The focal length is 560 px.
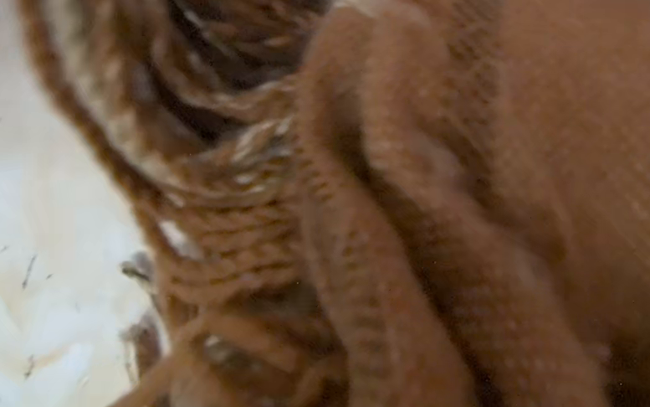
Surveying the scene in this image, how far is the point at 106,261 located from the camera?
0.507ft

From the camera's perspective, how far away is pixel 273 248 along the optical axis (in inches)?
3.88

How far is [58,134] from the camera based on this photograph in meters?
0.17

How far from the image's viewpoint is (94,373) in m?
0.15

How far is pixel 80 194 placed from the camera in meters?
0.16

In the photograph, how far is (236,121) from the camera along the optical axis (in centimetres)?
10.5

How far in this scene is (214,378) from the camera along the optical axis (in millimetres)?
89
